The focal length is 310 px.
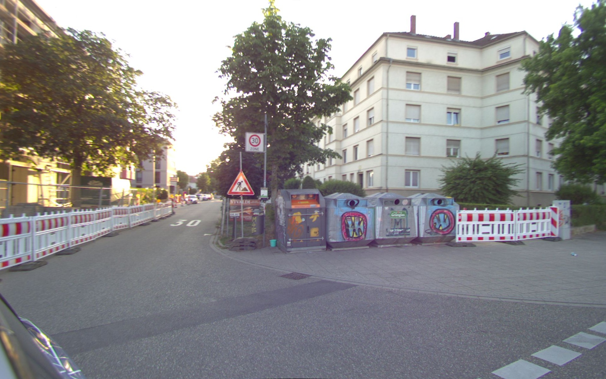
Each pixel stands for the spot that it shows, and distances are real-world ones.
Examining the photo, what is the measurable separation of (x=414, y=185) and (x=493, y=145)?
868 centimetres

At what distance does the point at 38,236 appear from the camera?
7.38 meters

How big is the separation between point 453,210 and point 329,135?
5249mm

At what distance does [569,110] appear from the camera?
15.6m

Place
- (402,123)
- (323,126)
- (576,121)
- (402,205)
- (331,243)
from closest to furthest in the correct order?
(331,243) → (402,205) → (323,126) → (576,121) → (402,123)

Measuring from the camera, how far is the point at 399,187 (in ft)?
95.2

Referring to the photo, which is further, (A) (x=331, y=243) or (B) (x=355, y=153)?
(B) (x=355, y=153)

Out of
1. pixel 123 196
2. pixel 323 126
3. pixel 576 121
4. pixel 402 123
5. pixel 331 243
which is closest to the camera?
pixel 331 243

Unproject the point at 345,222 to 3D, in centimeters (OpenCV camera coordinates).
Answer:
(136, 97, 912)

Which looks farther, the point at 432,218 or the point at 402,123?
the point at 402,123

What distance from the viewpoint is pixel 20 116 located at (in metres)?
16.2

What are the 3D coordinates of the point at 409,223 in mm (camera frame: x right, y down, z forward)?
(3433, 1058, 9689)

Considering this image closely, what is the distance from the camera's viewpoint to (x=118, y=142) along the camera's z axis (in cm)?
1791

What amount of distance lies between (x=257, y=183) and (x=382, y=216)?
8551mm

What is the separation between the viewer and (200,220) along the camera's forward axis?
22.6m

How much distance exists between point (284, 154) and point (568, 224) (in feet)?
35.0

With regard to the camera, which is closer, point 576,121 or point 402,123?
point 576,121

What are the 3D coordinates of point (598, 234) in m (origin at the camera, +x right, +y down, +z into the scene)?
(13.69, 2.05, 14.35)

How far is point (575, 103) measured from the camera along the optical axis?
15.2 metres

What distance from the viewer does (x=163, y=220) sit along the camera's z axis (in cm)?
2169

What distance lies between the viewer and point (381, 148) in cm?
2876

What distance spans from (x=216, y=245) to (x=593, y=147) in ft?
55.3

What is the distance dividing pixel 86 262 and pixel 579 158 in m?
20.5
